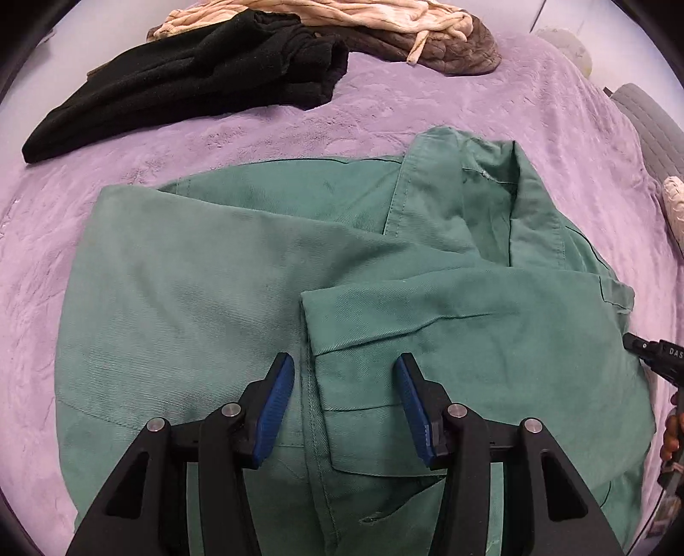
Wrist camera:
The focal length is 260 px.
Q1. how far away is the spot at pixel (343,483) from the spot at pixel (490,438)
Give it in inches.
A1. 2.4 in.

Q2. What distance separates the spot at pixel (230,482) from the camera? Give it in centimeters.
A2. 4.7 cm.

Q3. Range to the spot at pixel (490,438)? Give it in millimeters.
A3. 64 mm.

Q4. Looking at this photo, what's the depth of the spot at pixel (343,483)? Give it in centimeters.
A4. 8.8 cm.

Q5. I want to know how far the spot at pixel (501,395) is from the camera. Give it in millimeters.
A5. 108 mm.

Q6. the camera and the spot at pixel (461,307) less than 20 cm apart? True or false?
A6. True.

